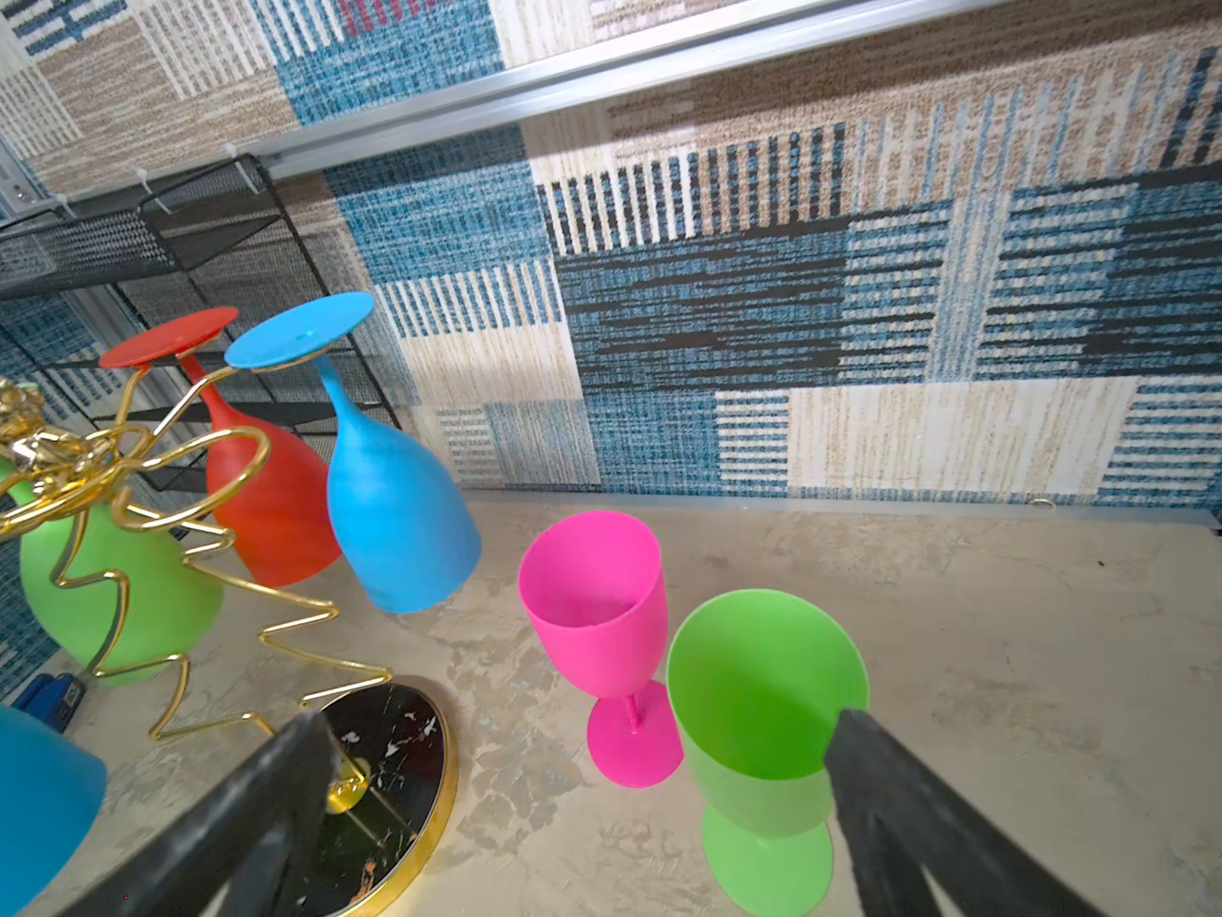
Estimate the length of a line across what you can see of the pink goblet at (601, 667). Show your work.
Physical size ≈ 18.5 cm
Opposite edges: (581, 515), (618, 784)
Size in pixels = sqrt((618 - 581)^2 + (784 - 515)^2) = 272 px
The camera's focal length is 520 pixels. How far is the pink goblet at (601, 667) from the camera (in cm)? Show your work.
Distance = focal length * physical size / size in pixels = 520 * 18.5 / 272 = 35.4 cm
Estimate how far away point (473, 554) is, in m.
0.341
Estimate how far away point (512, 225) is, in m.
0.483
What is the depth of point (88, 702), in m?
0.526
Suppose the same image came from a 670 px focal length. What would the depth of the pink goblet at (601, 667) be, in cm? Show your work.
Distance = focal length * physical size / size in pixels = 670 * 18.5 / 272 = 45.6 cm
